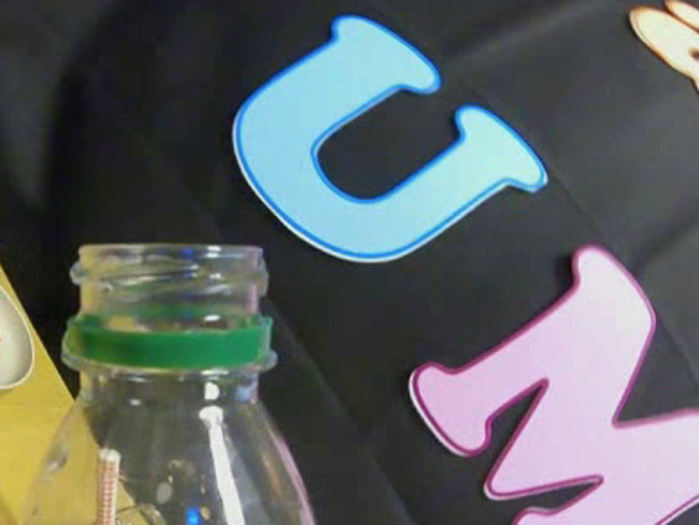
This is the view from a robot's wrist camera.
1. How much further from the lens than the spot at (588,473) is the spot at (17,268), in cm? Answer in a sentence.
The spot at (17,268) sits 16.9 centimetres further back.
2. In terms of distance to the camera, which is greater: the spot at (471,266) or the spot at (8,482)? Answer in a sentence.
The spot at (471,266) is deeper.
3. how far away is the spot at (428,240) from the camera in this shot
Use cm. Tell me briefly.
63.7 centimetres, roughly.
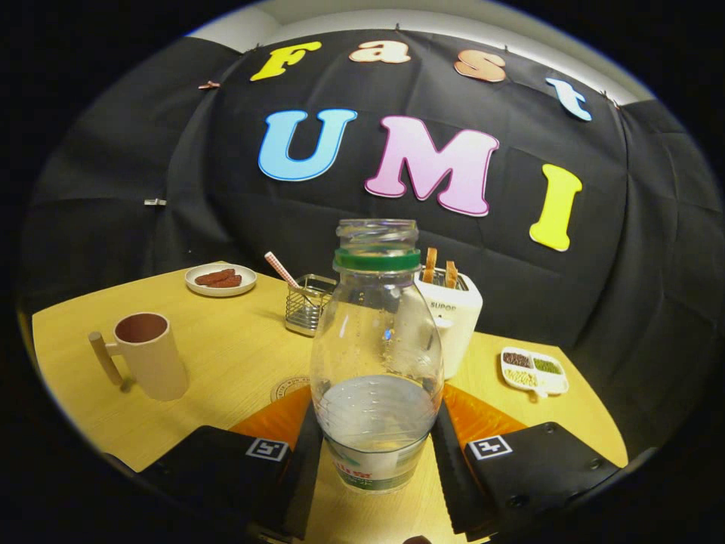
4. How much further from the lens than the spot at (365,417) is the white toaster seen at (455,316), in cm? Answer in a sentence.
The white toaster seen at (455,316) sits 21.8 centimetres further back.
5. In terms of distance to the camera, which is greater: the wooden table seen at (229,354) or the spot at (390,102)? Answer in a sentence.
The spot at (390,102) is deeper.
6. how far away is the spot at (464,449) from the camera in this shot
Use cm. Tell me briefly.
6.4 centimetres, roughly.
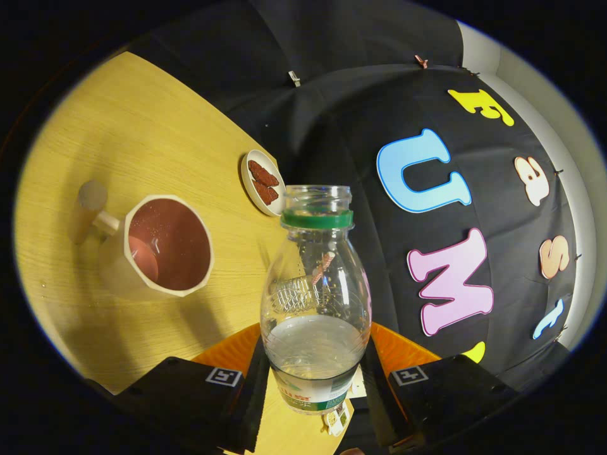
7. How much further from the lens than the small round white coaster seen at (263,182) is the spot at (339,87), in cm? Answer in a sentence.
The spot at (339,87) sits 17.5 centimetres further back.
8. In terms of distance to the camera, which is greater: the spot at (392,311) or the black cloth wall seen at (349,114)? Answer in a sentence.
The black cloth wall seen at (349,114) is deeper.
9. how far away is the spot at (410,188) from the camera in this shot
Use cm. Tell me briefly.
58.7 centimetres, roughly.
